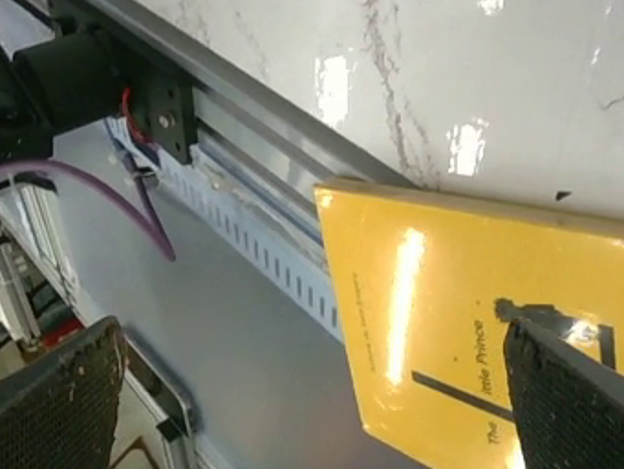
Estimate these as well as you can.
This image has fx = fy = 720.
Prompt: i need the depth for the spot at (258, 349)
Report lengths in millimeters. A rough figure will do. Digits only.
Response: 544

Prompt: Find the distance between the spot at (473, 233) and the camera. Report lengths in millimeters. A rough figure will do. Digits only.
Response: 279

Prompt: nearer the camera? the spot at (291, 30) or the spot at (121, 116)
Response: spot at (291, 30)

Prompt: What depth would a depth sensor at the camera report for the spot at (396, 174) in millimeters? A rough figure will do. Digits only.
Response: 330

